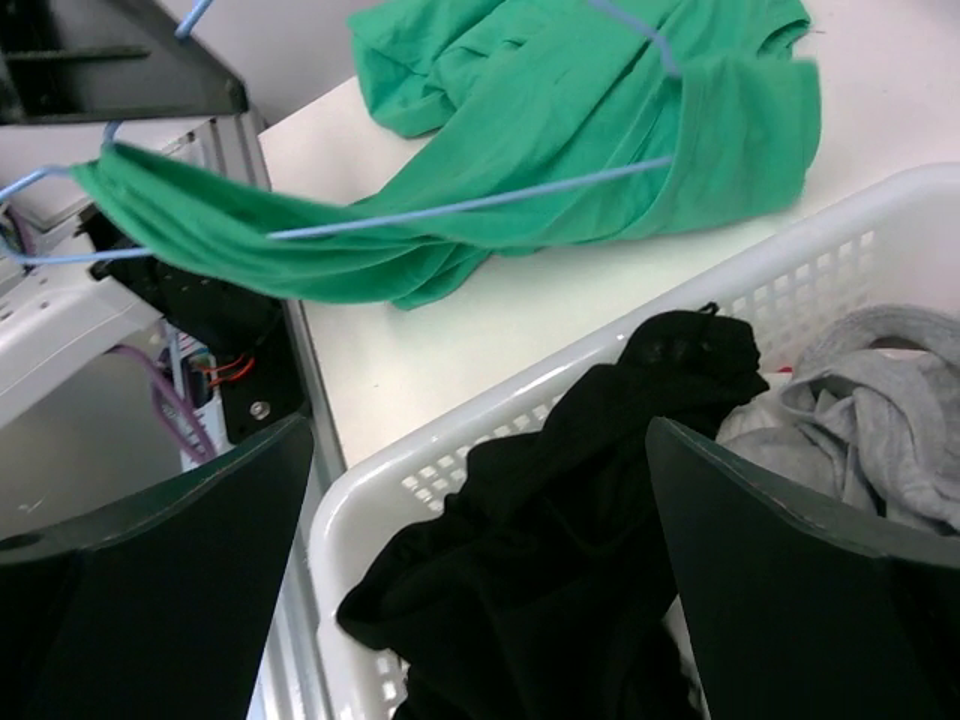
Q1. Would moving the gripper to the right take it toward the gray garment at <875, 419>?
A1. Yes

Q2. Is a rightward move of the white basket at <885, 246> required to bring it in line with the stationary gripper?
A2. No

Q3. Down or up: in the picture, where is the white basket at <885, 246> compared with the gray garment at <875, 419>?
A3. Up

